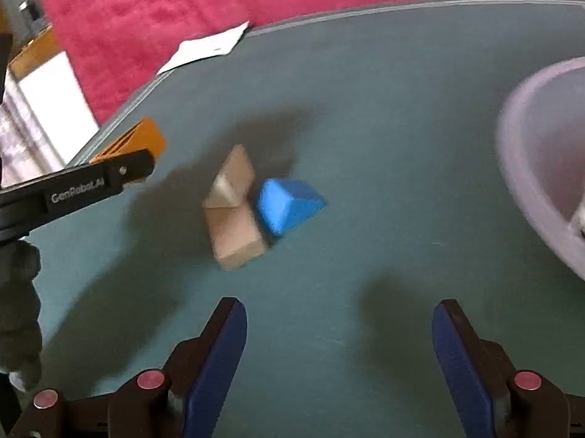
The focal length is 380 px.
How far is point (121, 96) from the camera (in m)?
0.775
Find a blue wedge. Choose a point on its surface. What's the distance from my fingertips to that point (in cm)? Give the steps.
Where the fingertips would meet: at (339, 310), depth ≈ 12.9 cm
Blue wedge: at (287, 205), depth ≈ 21.5 cm
Ahead = object depth − fingertip depth = 21.5 − 12.9 = 8.6 cm
Right of the fingertips ≈ -2.9 cm
Down from the fingertips ≈ -3.7 cm
Total distance = √(ahead² + right² + down²) = √(8.6² + (-2.9)² + (-3.7)²) = 9.8 cm
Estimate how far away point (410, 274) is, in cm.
18.2
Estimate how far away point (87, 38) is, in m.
0.687
